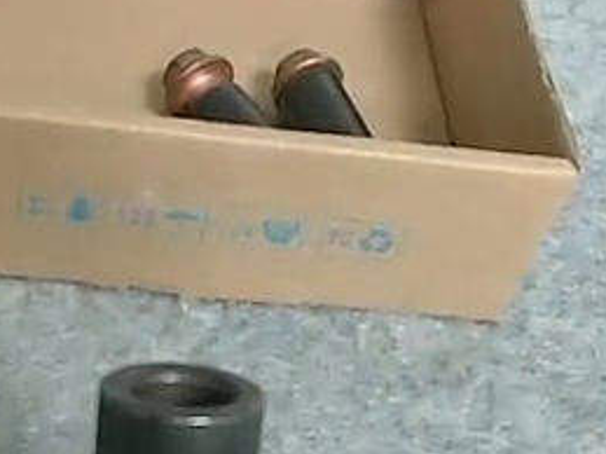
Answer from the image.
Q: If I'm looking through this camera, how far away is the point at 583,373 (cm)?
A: 25.7 cm
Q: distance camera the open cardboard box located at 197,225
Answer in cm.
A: 23.1 cm
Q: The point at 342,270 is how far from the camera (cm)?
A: 24.5 cm
